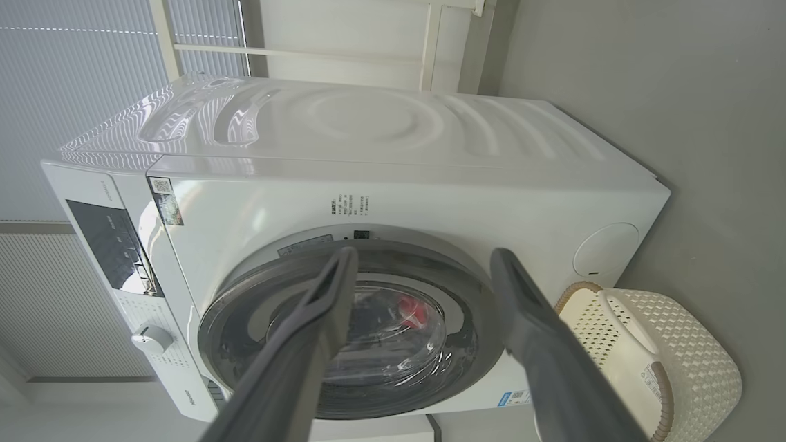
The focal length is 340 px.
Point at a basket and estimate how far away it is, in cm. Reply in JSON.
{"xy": [670, 370], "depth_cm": 34.9}
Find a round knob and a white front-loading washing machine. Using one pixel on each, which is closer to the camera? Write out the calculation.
Round knob: pixel (151, 339), depth ≈ 48.7 cm
White front-loading washing machine: pixel (242, 174), depth ≈ 37.6 cm
Comparison: 37.6 < 48.7
Closer: white front-loading washing machine
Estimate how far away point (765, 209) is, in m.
0.362
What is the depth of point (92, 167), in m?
0.353
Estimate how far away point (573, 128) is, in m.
0.669
